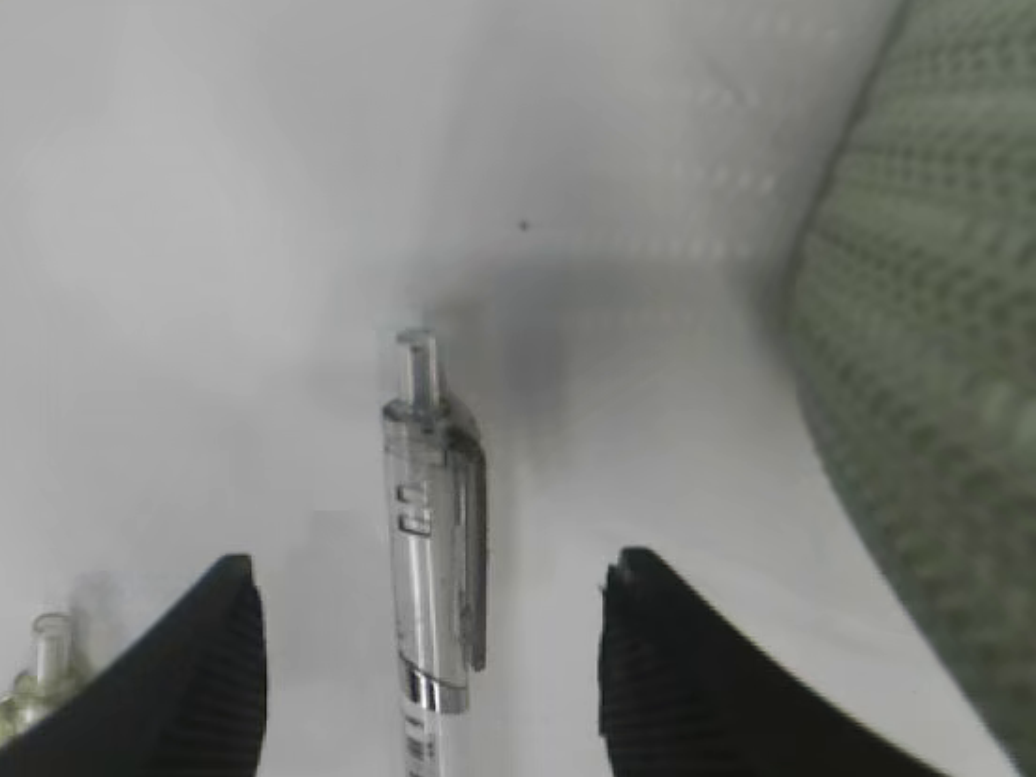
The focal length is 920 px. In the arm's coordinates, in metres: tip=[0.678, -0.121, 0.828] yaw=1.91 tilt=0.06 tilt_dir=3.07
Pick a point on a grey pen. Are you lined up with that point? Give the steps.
Grey pen: pixel (432, 443)
Going straight down, the gripper lands at: (425, 504)
Gap right in the image ≈ 0.001 m
Gap up in the image ≈ 0.009 m
Image right, in the arm's axes = (cos(yaw), sin(yaw)) = (cos(1.91), sin(1.91)) = (-0.333, 0.943)
Image up, in the arm's axes = (-sin(yaw), cos(yaw)) = (-0.943, -0.333)
Move = gap right × image right + gap up × image up = 0.001 × (-0.333, 0.943) + 0.009 × (-0.943, -0.333) = (-0.009, -0.002) m
Target = tip + move = (0.678, -0.121) + (-0.009, -0.002) = (0.669, -0.123) m
Length of the move = √((-0.009)² + (-0.002)²) = 0.009 m
Lined up (within 0.02 m)? 0.009 < 0.02, so yes
